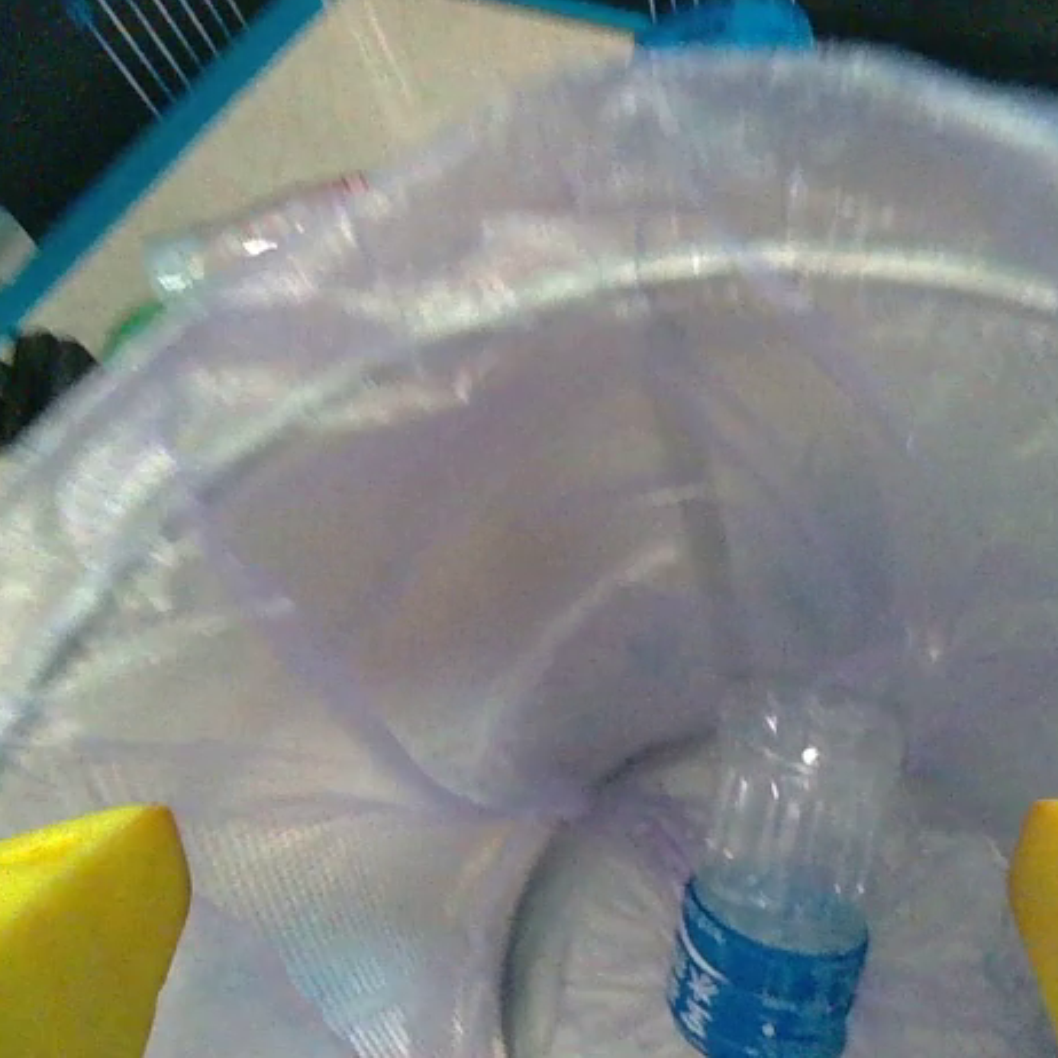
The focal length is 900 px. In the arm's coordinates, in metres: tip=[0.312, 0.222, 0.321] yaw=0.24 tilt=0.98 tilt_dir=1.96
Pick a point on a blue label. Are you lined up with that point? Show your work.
Blue label: pixel (768, 976)
Spot straight below the gripper: (742, 959)
Error right in the image: about 0.008 m
Error up in the image: about -0.005 m
Image right, in the arm's axes = (cos(yaw), sin(yaw)) = (cos(0.24), sin(0.24)) = (0.971, 0.238)
Image up, in the arm's axes = (-sin(yaw), cos(yaw)) = (-0.238, 0.971)
Move = error right * image right + error up * image up = 0.008 * (0.971, 0.238) + (-0.005) * (-0.238, 0.971) = (0.009, -0.003) m
Goal = tip + move = (0.312, 0.222) + (0.009, -0.003) = (0.321, 0.219) m
Length of the move = sqrt(0.009^2 + (-0.003)^2) = 0.009 m
Lined up (within 0.02 m)? 0.009 < 0.02, so yes
